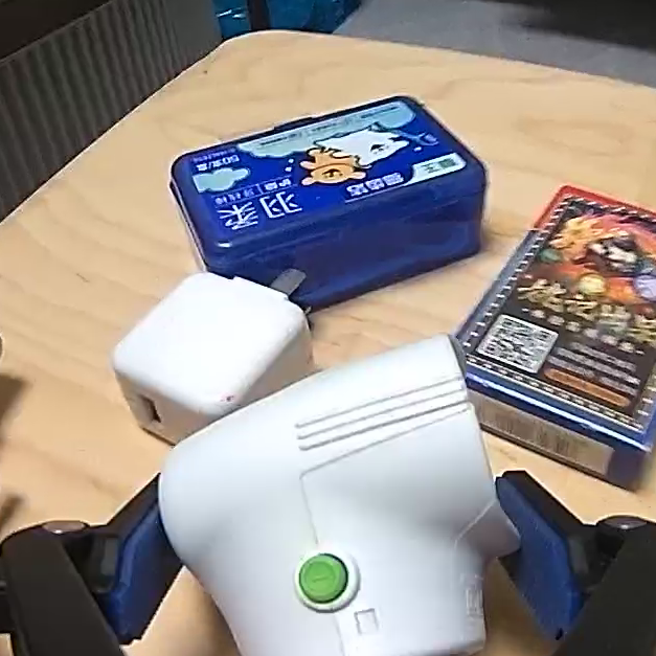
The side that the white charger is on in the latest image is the left.
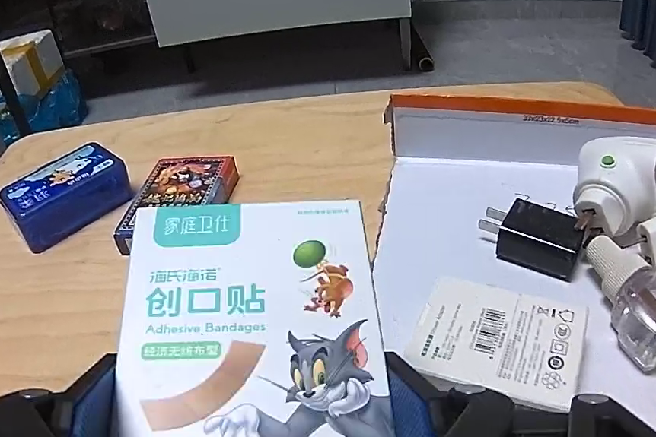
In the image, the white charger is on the right.
